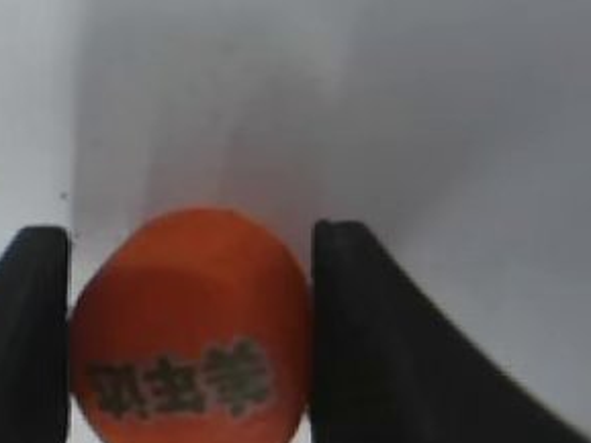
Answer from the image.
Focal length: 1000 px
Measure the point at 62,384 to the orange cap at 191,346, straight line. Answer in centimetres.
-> 1.5 cm
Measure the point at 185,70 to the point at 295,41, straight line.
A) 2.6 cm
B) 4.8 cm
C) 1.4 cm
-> C)
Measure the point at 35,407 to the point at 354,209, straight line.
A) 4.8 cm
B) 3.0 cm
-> A)
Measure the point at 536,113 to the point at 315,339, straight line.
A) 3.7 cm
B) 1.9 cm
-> A)
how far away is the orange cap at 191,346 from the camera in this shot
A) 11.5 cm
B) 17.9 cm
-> A)
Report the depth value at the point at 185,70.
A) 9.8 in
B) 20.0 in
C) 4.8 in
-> C)
